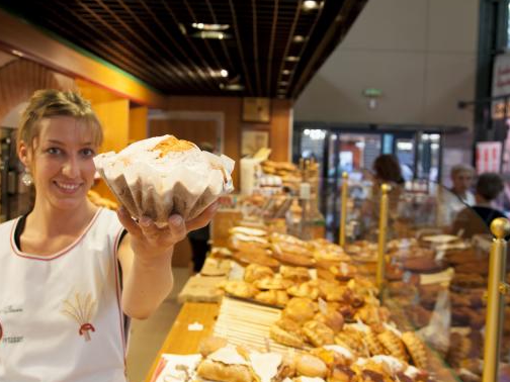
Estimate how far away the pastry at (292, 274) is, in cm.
246.9
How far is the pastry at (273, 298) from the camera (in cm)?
223.2
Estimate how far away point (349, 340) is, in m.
1.812
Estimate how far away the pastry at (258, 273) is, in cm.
246.5
